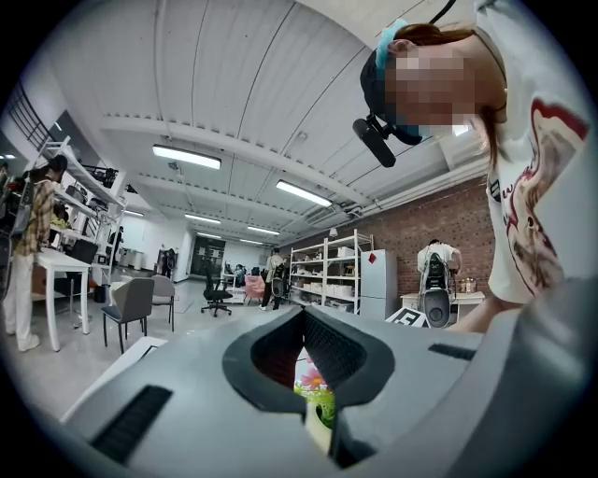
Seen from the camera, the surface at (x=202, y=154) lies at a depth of 173 cm.
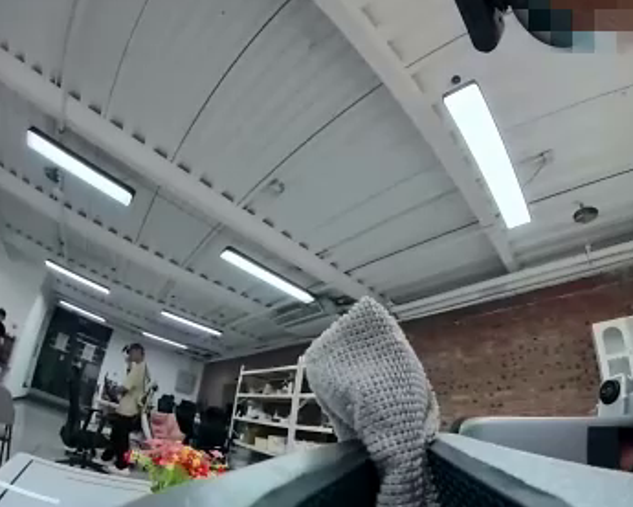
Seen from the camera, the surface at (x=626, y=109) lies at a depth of 109 cm.
